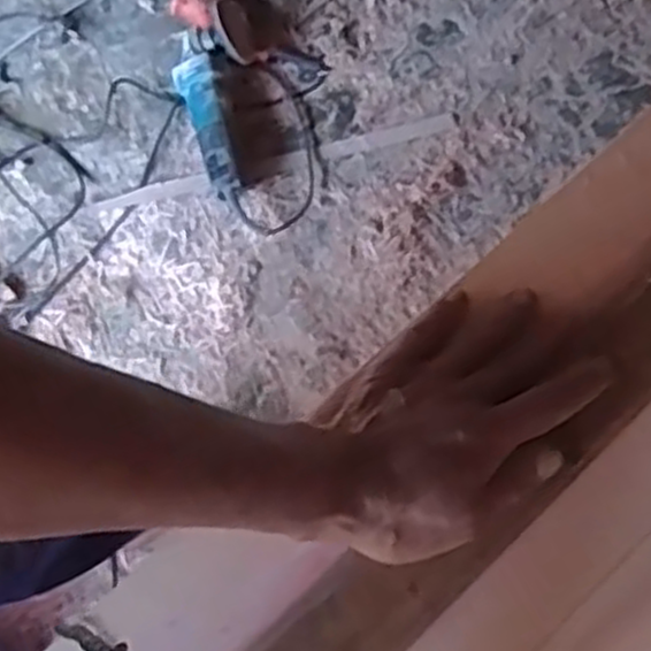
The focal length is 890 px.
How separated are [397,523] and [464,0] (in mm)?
1171

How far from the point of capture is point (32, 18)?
1.33 m

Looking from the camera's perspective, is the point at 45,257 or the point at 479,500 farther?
the point at 45,257

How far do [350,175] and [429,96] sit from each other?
181 mm

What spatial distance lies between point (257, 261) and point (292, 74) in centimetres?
30.7

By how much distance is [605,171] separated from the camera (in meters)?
0.53

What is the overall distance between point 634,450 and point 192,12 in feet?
3.48

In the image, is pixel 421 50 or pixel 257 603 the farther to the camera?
pixel 421 50

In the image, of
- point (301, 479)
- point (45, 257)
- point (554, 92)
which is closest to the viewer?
point (301, 479)

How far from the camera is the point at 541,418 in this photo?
0.45 metres

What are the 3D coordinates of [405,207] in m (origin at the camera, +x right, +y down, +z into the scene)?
(0.116, -0.172, 1.300)

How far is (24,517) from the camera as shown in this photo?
317 millimetres

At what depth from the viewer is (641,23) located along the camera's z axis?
141.2 cm

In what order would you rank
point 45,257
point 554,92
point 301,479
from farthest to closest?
1. point 554,92
2. point 45,257
3. point 301,479

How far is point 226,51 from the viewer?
130.4 cm

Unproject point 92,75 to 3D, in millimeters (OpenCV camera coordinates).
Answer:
(-345, -371, 1309)

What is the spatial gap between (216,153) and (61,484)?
0.97 meters

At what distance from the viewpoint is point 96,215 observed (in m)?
1.27

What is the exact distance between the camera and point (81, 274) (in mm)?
1252

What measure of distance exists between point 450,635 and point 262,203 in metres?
0.91

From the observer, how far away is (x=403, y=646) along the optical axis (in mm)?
439

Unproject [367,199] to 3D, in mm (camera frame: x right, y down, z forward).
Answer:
(61, -185, 1304)

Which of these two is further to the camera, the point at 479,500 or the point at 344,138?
the point at 344,138
